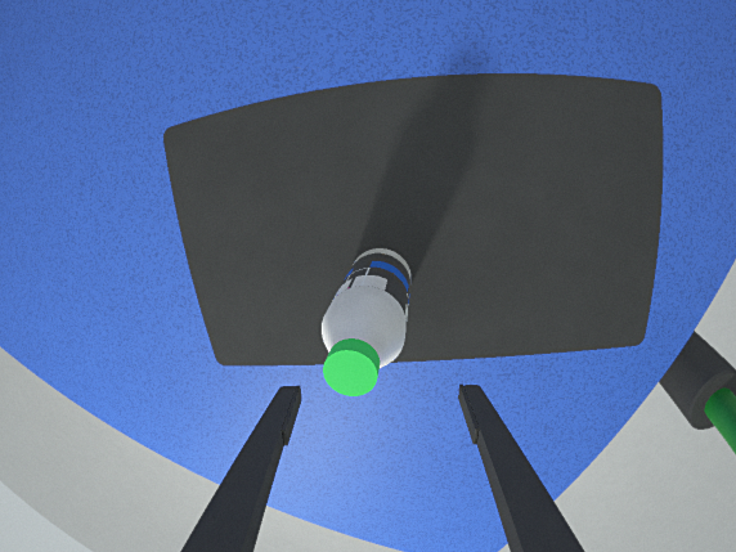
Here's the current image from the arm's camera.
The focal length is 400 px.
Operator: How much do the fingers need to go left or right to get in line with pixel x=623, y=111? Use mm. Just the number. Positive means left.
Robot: -209
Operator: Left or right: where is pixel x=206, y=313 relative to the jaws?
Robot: left
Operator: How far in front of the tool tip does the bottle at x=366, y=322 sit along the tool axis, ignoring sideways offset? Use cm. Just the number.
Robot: 8.0
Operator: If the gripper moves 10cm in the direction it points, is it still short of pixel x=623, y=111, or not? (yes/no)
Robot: Yes
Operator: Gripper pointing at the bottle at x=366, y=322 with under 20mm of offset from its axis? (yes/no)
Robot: Yes
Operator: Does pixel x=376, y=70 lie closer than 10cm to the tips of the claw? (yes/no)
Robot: No
